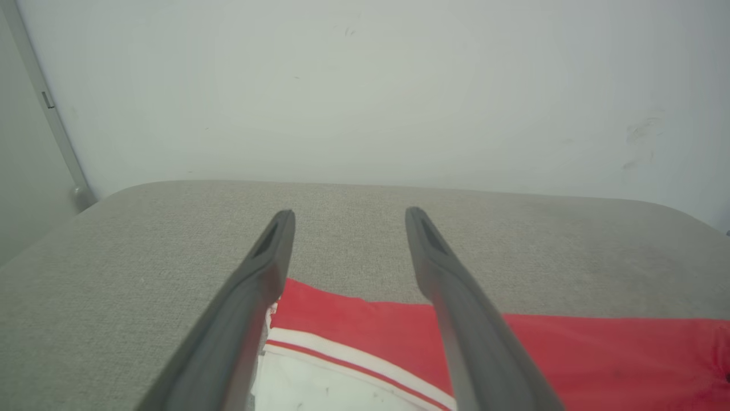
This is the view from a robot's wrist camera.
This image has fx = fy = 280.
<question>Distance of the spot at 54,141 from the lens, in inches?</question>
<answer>Maybe 24.3in.</answer>
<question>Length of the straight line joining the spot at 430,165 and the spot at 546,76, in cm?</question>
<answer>Just about 31.7cm.</answer>
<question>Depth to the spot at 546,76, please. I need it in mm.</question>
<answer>The spot at 546,76 sits about 605mm away.</answer>
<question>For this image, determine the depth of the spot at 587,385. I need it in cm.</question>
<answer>20.9cm or so.</answer>
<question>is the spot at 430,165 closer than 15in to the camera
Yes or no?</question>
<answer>No.</answer>
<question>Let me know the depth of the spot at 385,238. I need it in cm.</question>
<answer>It's roughly 35.9cm from the lens.</answer>
